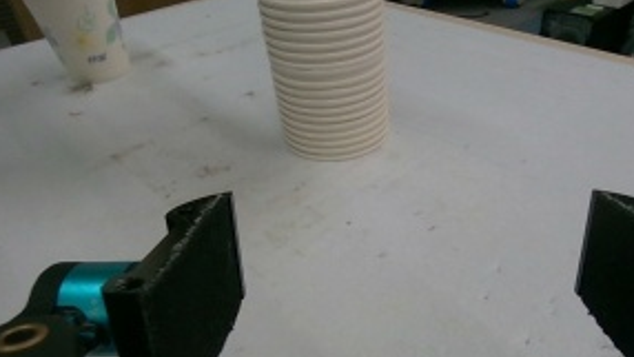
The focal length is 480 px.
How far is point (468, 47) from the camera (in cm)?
44.8
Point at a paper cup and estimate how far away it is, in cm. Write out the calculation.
Pixel: (74, 9)
Opposite edges: (44, 35), (117, 18)
Size in the image = √((117 − 44)² + (35 − 18)²) = 75 px
Physical size ≈ 6.0 cm
Depth = focal length × physical size ÷ size in the image = 480 × 6.0 ÷ 75 = 38.4 cm
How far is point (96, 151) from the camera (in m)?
0.332
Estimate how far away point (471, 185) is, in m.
0.281
